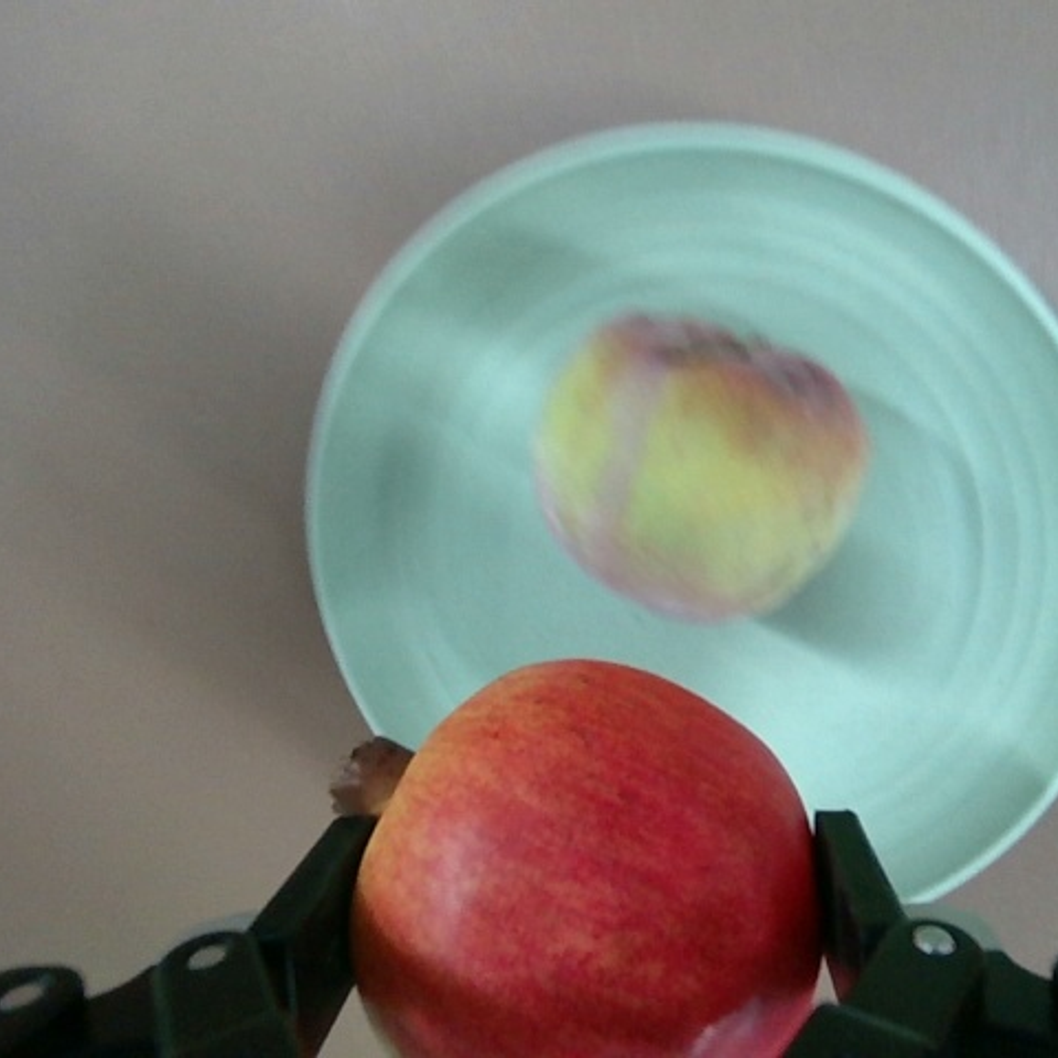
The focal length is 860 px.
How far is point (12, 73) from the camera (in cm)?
27.5
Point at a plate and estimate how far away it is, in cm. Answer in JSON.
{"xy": [929, 688], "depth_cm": 24.1}
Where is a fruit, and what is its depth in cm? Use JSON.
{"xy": [587, 882], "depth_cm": 11.5}
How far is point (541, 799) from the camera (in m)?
0.121
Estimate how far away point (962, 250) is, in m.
0.203
